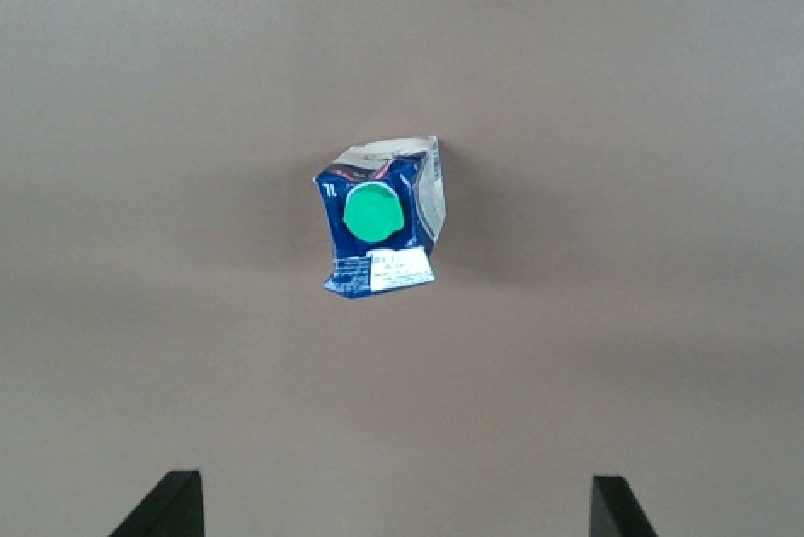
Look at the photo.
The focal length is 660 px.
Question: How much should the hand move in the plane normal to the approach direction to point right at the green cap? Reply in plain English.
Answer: Move 32 millimetres left and 55 millimetres up.

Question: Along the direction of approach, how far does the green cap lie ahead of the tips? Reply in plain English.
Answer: 244 millimetres from the fingertips.

